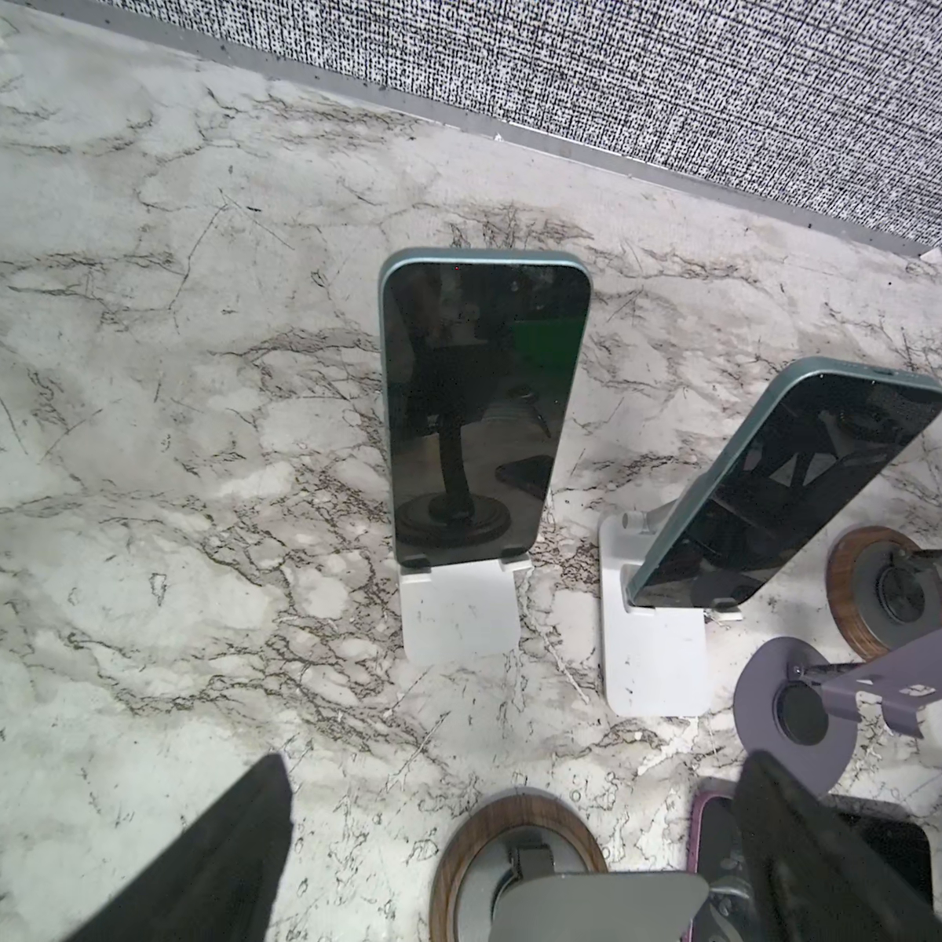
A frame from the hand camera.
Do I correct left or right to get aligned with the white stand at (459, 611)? Left
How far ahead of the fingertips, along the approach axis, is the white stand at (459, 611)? About 170 millimetres
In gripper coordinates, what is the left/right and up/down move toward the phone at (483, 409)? Left by 9 millimetres / up by 21 millimetres
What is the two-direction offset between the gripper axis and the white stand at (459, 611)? Left by 26 millimetres / down by 107 millimetres
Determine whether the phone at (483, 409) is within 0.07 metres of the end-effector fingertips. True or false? False
